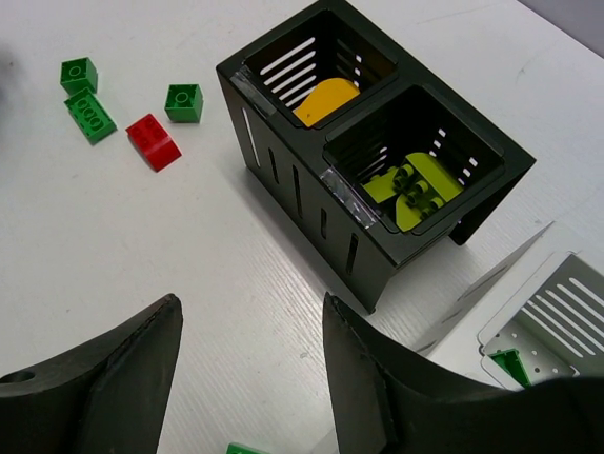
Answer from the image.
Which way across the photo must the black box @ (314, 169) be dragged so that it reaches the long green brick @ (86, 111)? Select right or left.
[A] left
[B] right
[A]
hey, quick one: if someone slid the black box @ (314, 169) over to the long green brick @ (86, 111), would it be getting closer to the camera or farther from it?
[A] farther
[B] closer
[A]
